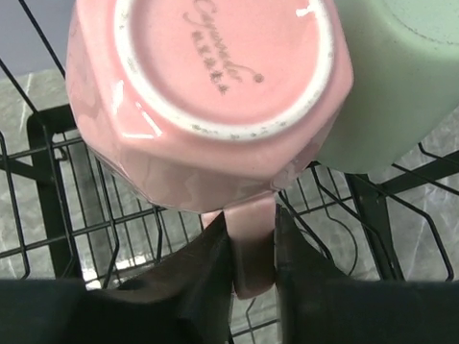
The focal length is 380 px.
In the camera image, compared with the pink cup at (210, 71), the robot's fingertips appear lower.
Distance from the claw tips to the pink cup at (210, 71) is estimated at 3 in.
